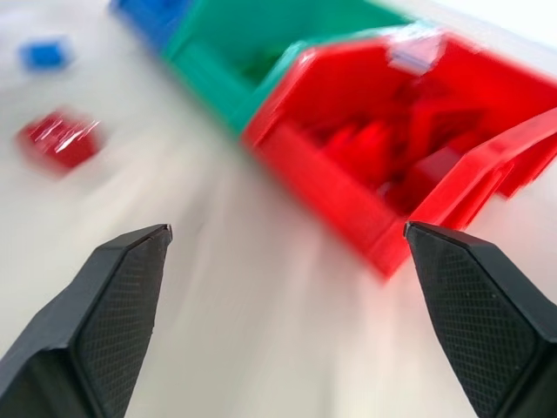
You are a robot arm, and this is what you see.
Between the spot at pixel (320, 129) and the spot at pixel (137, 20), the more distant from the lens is the spot at pixel (137, 20).
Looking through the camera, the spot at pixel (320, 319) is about 17.0 cm away.
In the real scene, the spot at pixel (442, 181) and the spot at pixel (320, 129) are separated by 9.2 cm, point to point.
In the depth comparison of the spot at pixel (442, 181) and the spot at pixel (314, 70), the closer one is the spot at pixel (442, 181).
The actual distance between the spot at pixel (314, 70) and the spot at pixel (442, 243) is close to 14.1 cm.
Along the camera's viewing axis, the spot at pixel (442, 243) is 8.3 cm out.
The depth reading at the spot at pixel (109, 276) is 6.6 cm.
